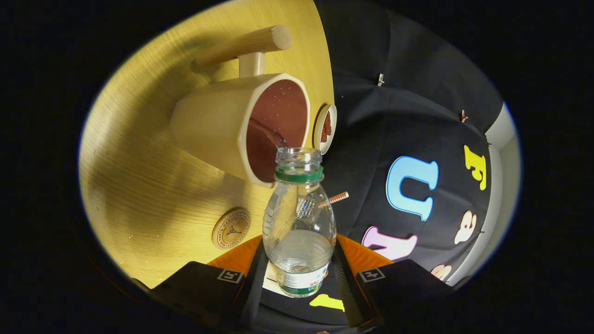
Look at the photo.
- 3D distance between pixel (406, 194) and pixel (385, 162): 19.7 cm
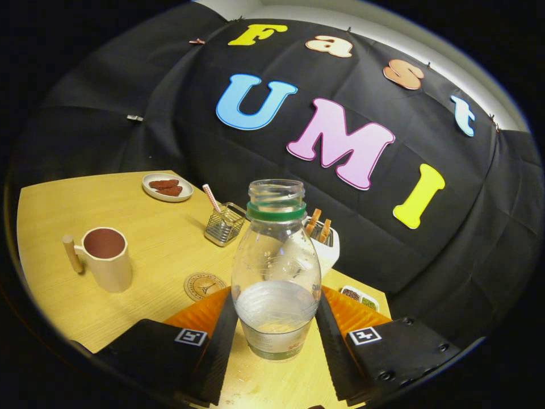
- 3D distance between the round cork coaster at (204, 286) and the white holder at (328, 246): 28.5 cm
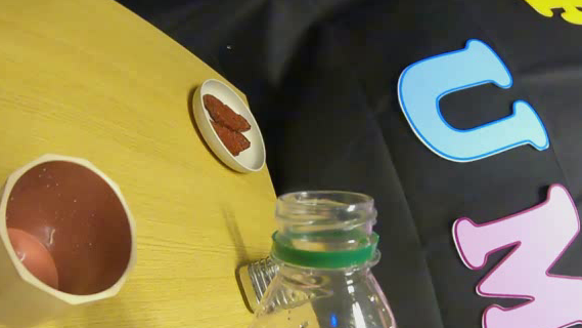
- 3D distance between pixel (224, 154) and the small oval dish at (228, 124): 10.6 cm
